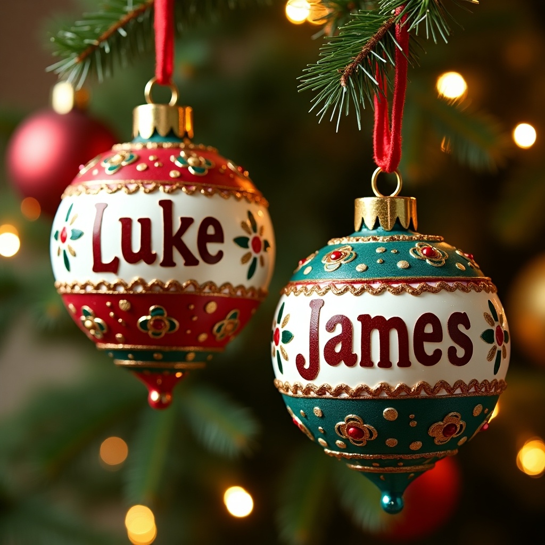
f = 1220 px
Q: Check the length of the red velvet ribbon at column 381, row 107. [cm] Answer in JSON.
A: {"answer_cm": 5.6}
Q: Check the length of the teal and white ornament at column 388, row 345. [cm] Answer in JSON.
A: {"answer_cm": 11.0}
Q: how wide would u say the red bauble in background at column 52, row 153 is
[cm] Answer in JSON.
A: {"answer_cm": 5.1}
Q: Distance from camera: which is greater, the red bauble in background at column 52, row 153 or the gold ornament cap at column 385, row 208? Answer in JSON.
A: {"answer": "red bauble in background"}
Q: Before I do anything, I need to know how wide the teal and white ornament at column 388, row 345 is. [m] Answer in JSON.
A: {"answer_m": 0.078}
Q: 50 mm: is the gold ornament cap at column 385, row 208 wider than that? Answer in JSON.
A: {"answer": false}
